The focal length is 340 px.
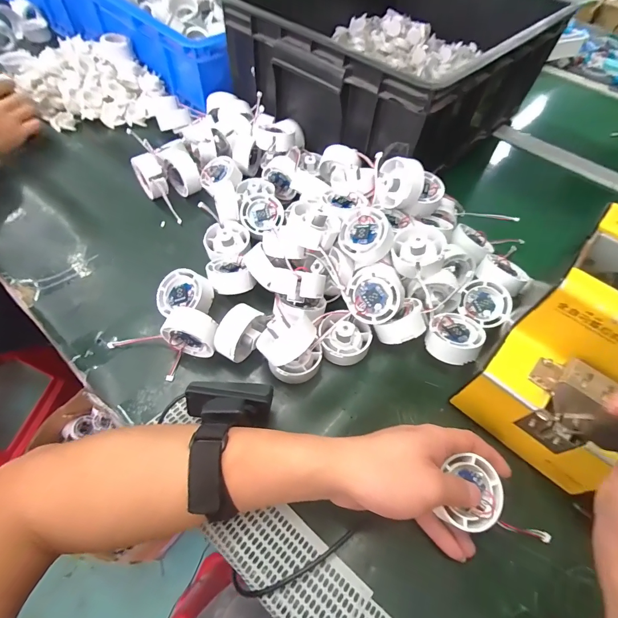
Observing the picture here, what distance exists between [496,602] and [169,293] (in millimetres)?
389

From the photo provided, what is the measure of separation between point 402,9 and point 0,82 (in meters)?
0.708

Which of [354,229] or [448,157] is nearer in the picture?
[354,229]

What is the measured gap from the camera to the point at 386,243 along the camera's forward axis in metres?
0.363

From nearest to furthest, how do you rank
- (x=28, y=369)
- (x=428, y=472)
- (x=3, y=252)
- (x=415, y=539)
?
(x=428, y=472) → (x=415, y=539) → (x=3, y=252) → (x=28, y=369)

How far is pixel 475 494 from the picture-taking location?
0.255 m

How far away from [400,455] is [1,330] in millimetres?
814

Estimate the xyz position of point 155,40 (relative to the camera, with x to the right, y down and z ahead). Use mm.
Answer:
(-245, -428, 548)

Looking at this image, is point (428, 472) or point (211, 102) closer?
point (428, 472)

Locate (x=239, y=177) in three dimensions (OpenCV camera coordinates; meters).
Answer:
(-0.098, -0.187, 0.487)

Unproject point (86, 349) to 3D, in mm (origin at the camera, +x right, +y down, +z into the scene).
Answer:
(-226, 41, 349)

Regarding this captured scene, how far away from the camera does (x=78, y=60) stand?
1.973ft

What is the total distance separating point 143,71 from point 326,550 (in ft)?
2.477

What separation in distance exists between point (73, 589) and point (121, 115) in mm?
1034

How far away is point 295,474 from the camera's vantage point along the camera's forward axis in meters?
0.229

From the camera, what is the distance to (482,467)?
271mm

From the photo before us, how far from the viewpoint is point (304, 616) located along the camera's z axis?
0.245 m

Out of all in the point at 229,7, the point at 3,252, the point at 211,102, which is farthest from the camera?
the point at 211,102

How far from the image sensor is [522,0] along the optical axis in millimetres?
628

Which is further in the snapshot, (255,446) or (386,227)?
(386,227)

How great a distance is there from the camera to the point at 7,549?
0.208m

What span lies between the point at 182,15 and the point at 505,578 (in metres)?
0.952

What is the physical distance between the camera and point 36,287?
1.239ft
